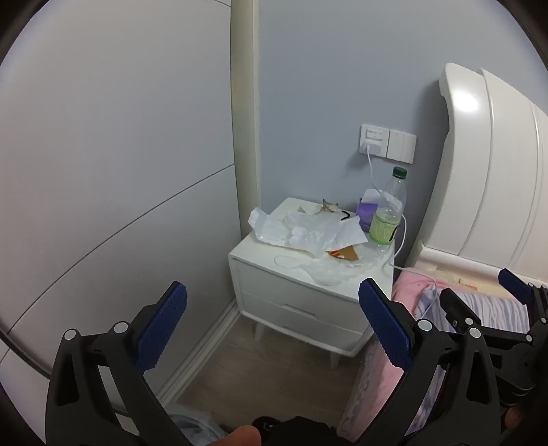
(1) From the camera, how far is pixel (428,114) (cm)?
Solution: The distance from the camera to pixel (428,114) is 42.1 centimetres.
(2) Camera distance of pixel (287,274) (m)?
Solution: Pixel (287,274) is at a depth of 0.446 metres.
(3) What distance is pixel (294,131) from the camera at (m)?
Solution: The distance from the camera to pixel (294,131) is 0.635 metres.
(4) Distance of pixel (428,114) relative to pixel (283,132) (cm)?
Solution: The actual distance between pixel (283,132) and pixel (428,114) is close to 47.5 centimetres.
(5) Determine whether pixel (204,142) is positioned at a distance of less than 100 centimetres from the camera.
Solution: yep
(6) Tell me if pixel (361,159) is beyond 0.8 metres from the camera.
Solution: nope
